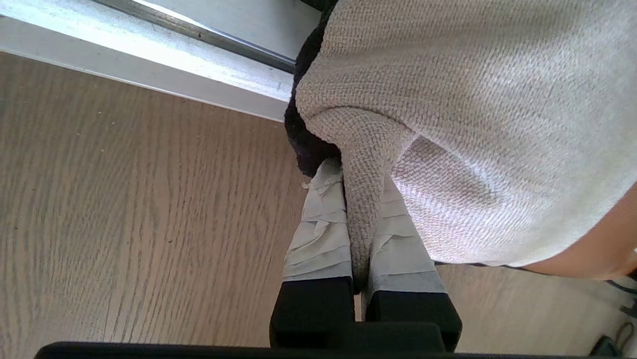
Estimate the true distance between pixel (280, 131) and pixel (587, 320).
144.2 cm.
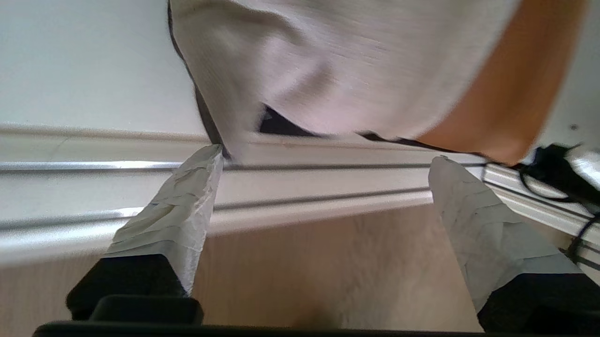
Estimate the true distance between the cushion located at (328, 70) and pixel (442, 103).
11.0 cm.
